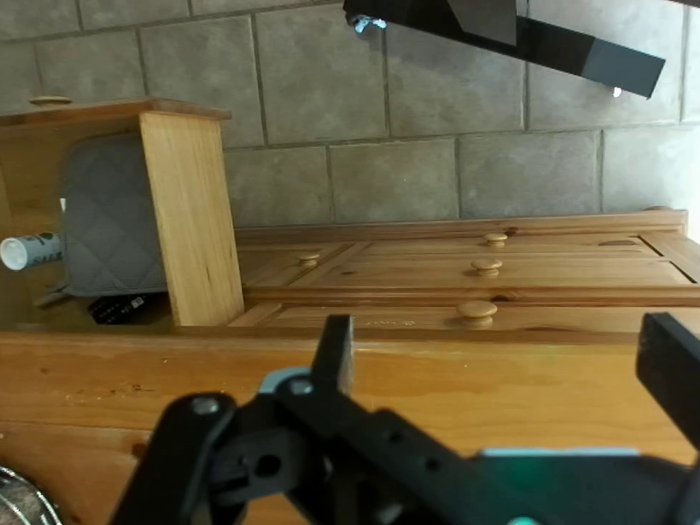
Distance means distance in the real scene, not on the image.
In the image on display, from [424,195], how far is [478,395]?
0.90 m

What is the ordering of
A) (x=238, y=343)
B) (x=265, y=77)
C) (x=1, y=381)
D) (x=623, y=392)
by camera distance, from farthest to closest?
(x=265, y=77) > (x=1, y=381) > (x=238, y=343) > (x=623, y=392)

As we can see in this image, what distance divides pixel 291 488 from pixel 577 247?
34.87 inches

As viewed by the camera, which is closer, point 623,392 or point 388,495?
point 388,495

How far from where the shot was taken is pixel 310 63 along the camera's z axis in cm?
125.3

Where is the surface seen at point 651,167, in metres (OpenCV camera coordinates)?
(0.642, -0.203, 1.090)

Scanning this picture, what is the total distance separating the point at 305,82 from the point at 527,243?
2.138 feet

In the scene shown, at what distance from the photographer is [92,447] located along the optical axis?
0.52m

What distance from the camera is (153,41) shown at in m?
1.36

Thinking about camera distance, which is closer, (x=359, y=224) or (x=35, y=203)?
(x=35, y=203)

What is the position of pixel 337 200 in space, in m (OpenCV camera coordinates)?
(-0.028, -0.152, 1.315)

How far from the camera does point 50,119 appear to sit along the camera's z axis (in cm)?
59.7

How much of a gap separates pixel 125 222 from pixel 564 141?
0.88 m

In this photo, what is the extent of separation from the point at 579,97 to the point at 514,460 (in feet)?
3.85

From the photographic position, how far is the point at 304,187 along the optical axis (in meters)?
1.33

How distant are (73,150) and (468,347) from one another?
0.58 meters

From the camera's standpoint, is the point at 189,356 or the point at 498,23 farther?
the point at 498,23

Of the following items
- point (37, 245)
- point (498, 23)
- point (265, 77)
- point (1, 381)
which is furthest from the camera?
point (265, 77)

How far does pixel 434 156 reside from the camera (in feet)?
4.00

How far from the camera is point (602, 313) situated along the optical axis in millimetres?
562

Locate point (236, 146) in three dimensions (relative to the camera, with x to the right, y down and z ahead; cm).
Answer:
(-27.9, -28.7, 136.2)

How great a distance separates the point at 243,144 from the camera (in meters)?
1.35

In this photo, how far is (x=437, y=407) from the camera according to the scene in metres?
0.40
